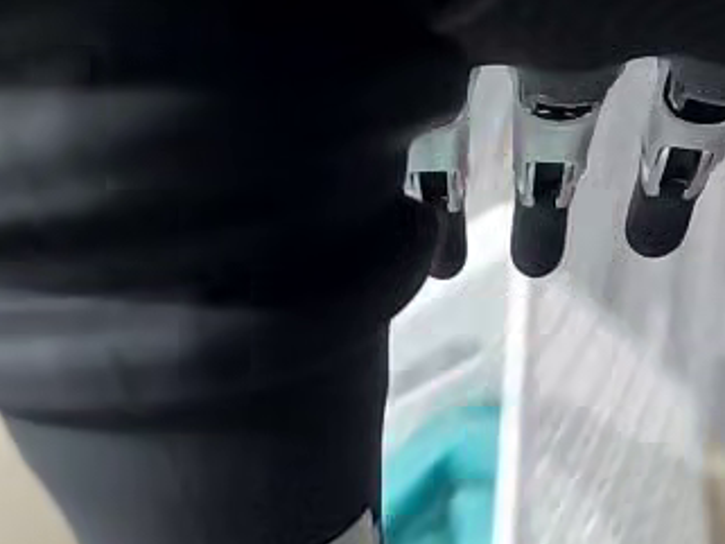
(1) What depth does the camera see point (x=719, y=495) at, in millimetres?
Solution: 298 millimetres.
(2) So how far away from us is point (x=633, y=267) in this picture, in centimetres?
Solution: 100.0 centimetres, roughly.
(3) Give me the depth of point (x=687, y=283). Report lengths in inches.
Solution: It's roughly 35.2 inches from the lens.
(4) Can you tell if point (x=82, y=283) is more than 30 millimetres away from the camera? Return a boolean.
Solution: true
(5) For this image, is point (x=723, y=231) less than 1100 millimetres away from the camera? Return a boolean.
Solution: true
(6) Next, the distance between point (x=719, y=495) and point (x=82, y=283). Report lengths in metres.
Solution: Estimated: 0.328 metres.
